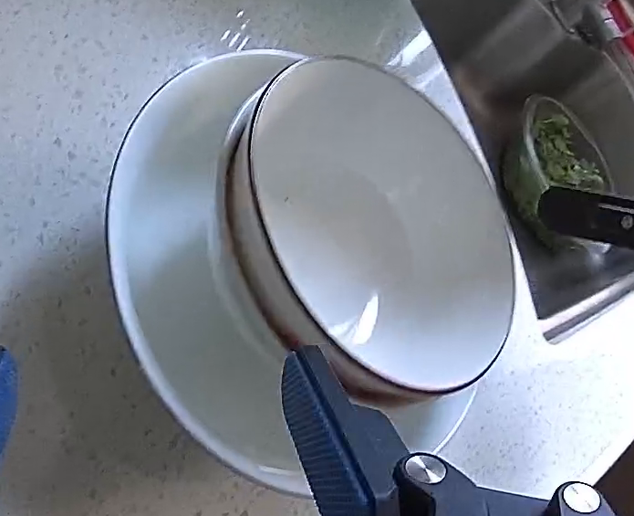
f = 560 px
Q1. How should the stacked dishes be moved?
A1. Keep them level and grip them gently but firmly, since the stack sits off-centre and could slide.

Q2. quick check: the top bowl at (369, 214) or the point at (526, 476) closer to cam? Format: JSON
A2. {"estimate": "top bowl at (369, 214)"}

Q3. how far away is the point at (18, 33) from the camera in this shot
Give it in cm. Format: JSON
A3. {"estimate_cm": 23.4}

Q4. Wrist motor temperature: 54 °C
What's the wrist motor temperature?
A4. The wrist motor is at 54 °C.

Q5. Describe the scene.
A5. A stack of pale, dark-rimmed dishes sits on a speckled light countertop, with a gripper's dark finger reaching in from below. At the upper right is a metal sink holding a clear container with leafy greens in it.

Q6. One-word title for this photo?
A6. Dishes

